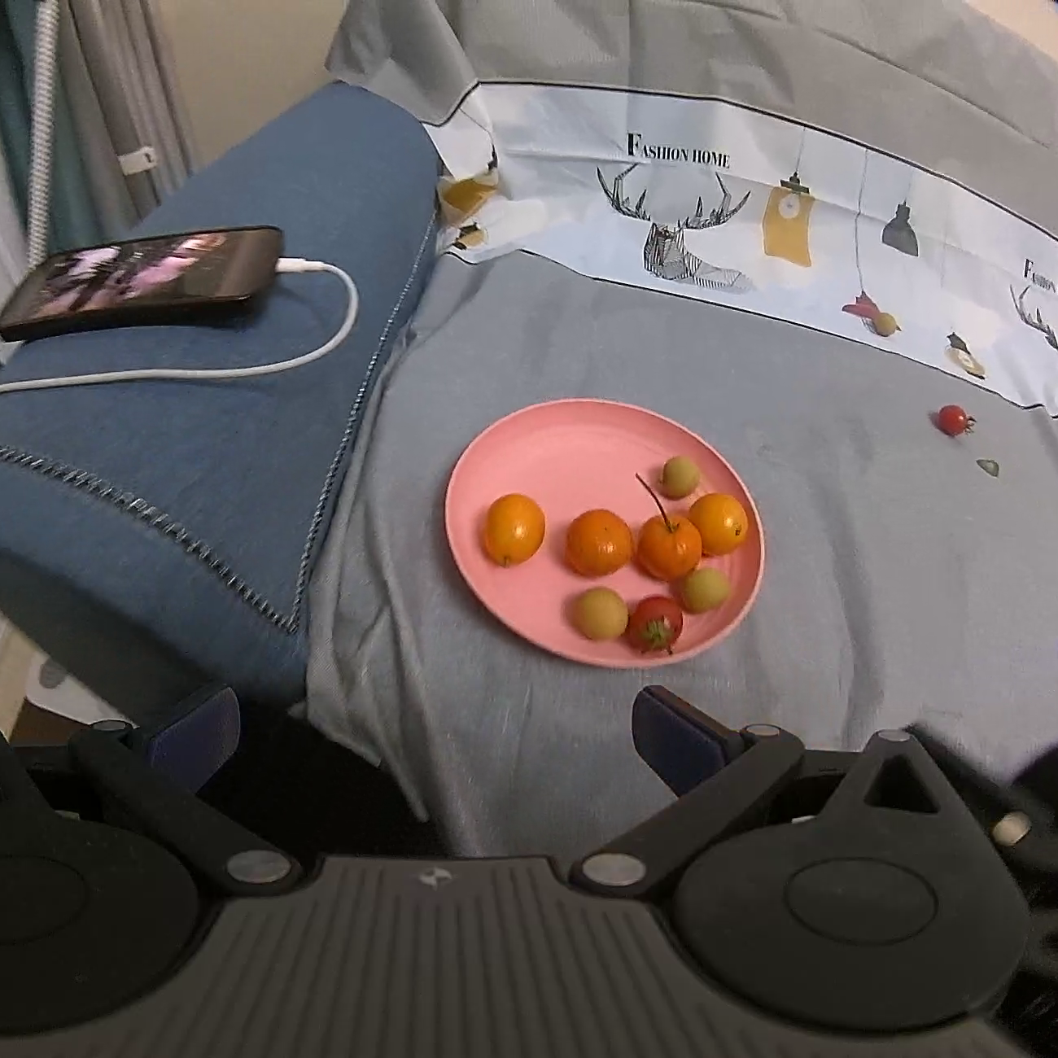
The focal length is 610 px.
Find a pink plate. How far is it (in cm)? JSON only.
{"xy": [575, 456], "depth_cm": 40.0}
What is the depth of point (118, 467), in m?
0.221
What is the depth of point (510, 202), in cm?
61.9
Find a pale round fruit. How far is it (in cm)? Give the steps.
Pixel: (598, 611)
Edge pixels: (570, 613), (627, 613)
Size in pixels = 627 - 570 = 57 px
Actual size ≈ 3.2 cm
Distance from the camera = focal length * actual size / size in pixels = 610 * 3.2 / 57 = 34.2 cm
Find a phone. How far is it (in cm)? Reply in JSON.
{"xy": [186, 277], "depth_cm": 26.8}
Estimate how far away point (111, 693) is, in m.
0.314
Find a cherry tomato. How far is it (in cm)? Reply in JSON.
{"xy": [657, 618], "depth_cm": 31.0}
